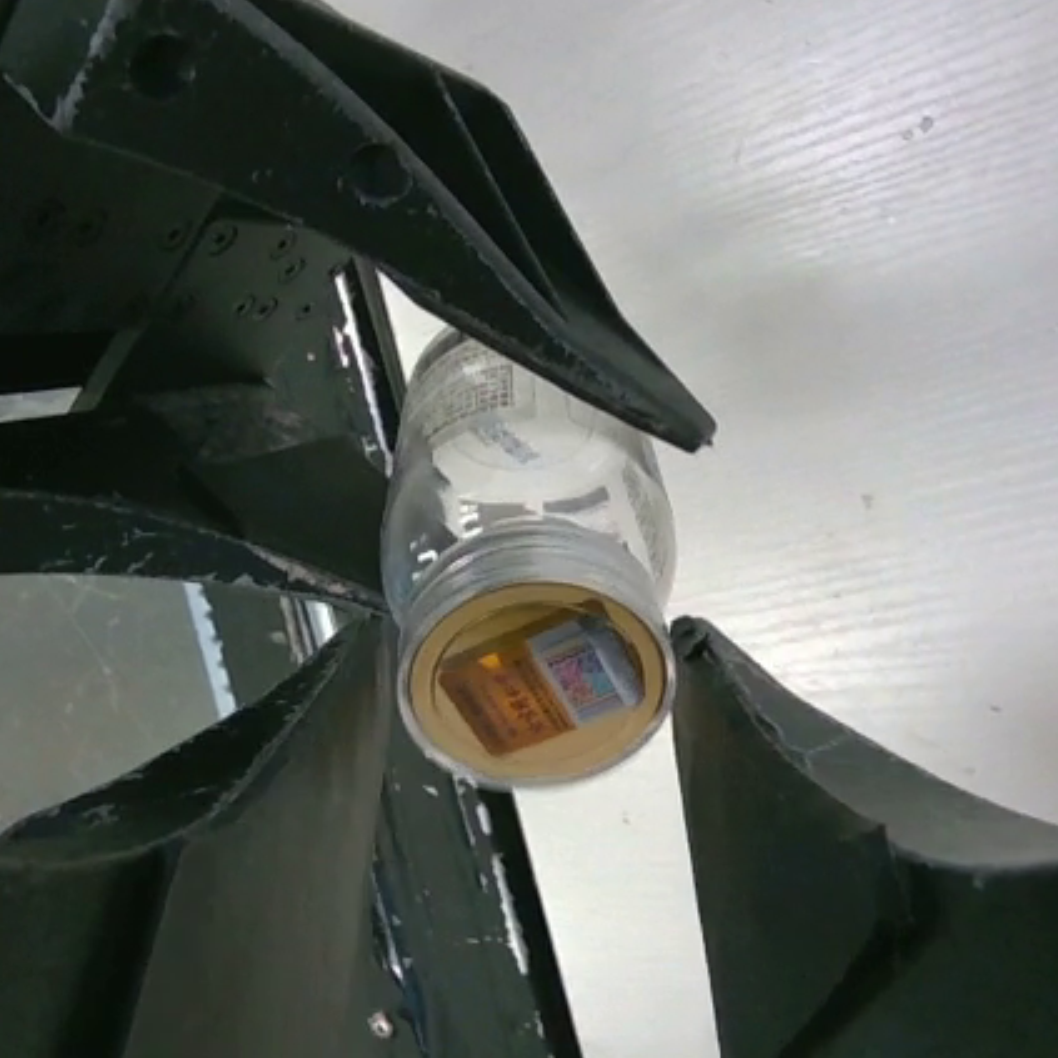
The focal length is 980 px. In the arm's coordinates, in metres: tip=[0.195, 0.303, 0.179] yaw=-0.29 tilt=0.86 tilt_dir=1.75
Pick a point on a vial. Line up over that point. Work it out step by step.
Vial: pixel (529, 536)
Spot straight below the gripper: (793, 510)
Error right in the picture ≈ 0.005 m, ignoring height (the point only appears left of the landing spot because of the viewpoint)
Error up in the picture ≈ 0.017 m, ignoring height (the point only appears below the landing spot because of the viewpoint)
Picture right, in the arm's axes = (cos(yaw), sin(yaw)) = (cos(-0.29), sin(-0.29)) = (0.958, -0.286)
Picture up, in the arm's axes = (-sin(yaw), cos(yaw)) = (0.286, 0.958)
Move = error right * picture right + error up * picture up = 0.005 * (0.958, -0.286) + 0.017 * (0.286, 0.958) = (0.010, 0.015) m
Target = tip + move = (0.195, 0.303) + (0.010, 0.015) = (0.205, 0.318) m
Distance to move = sqrt(0.010^2 + 0.015^2) = 0.018 m
Lined up already (within 0.02 m)? 0.018 < 0.02, so yes
